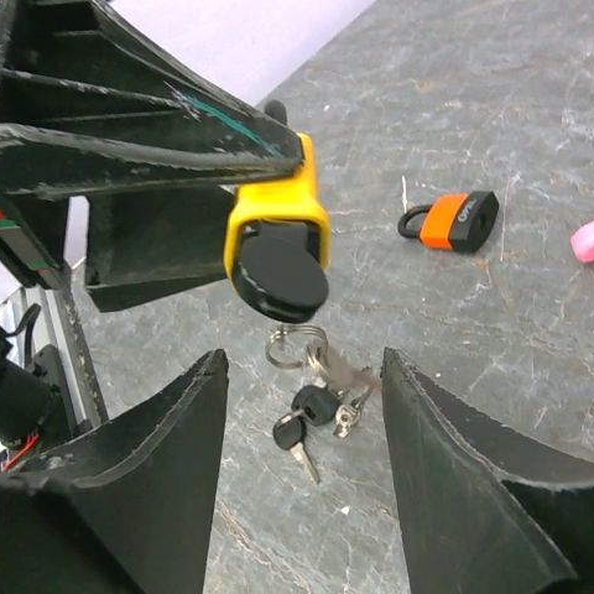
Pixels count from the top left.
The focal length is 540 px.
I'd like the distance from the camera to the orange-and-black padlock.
36.4 centimeters
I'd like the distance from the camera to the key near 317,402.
34.9 centimeters
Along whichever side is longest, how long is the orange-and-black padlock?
7.3 centimeters
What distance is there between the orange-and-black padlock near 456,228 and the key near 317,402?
15.0 centimeters
